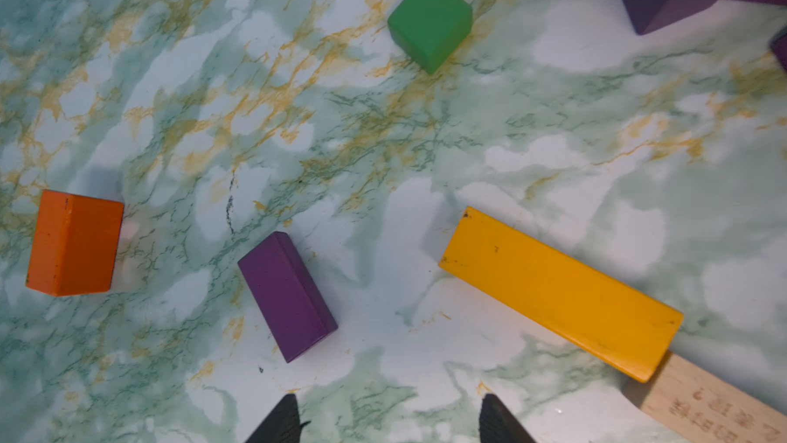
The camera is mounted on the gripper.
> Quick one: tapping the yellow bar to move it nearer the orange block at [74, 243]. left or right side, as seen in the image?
right
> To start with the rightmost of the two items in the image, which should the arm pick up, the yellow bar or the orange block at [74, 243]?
the yellow bar
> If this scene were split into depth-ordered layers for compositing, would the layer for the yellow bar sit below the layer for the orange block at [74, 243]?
no
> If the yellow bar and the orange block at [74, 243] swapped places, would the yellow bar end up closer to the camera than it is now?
no
